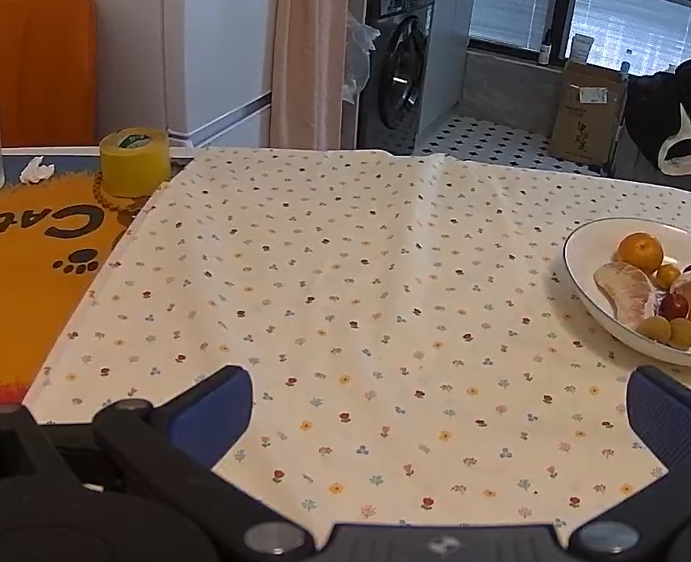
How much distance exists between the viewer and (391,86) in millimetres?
1951

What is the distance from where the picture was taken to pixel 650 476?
0.31 metres

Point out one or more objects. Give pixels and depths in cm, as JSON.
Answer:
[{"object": "yellow tape roll", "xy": [136, 162], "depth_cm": 56.3}]

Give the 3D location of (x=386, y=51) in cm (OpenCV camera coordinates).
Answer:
(12.2, -77.2, 182.4)

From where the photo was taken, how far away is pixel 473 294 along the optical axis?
1.527 ft

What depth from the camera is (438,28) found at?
7.409 feet

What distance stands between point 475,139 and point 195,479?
2.75 meters

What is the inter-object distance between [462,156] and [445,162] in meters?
1.89

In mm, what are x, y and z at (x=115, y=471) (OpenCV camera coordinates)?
(-40, 33, 88)

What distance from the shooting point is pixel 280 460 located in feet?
1.07

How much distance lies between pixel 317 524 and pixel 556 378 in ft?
0.66

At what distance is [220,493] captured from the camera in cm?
7.3

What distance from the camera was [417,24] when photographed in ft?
6.55

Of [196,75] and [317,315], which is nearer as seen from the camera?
[317,315]

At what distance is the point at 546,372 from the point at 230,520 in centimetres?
36.0

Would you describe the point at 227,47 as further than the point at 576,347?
Yes

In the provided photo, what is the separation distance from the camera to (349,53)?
157.7cm

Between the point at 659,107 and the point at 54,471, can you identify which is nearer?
the point at 54,471
